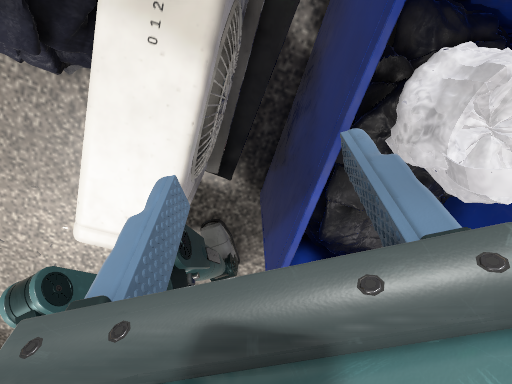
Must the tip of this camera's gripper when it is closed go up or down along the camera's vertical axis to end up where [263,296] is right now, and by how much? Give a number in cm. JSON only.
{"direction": "down", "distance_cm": 3.0}

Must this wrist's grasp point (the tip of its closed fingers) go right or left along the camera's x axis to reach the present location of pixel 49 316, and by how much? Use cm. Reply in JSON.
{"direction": "left", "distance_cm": 5.0}

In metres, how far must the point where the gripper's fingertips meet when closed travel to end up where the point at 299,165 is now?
0.472

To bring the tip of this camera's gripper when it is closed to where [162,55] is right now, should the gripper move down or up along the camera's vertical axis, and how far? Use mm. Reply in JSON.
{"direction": "up", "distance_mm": 126}

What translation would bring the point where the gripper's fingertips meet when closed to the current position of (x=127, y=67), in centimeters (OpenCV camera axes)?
(-13.1, -11.5, 16.5)

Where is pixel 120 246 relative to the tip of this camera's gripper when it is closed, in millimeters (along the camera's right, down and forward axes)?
(-50, 29, -39)

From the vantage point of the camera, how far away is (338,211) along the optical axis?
24.97 inches

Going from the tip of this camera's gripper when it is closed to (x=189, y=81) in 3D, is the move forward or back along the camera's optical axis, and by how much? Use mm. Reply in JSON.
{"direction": "forward", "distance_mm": 171}

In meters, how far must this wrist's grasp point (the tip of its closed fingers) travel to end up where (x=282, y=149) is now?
0.710

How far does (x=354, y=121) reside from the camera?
591 mm

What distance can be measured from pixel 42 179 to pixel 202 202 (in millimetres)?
500

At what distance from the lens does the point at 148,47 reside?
311 millimetres

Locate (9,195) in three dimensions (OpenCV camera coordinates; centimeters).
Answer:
(-78.4, 1.1, 100.4)

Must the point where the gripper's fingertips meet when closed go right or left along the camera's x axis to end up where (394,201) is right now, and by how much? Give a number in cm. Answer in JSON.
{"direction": "right", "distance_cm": 3.9}

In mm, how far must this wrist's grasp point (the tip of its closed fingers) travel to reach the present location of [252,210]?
888

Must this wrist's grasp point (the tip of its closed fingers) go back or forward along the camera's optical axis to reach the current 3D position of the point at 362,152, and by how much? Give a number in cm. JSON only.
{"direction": "back", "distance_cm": 3.1}

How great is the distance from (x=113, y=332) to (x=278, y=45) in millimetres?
735

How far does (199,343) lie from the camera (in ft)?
0.187

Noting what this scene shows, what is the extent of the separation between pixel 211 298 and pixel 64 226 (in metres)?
1.168

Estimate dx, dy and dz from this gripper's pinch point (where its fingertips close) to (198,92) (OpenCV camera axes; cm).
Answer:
(-6.2, -9.4, 17.7)
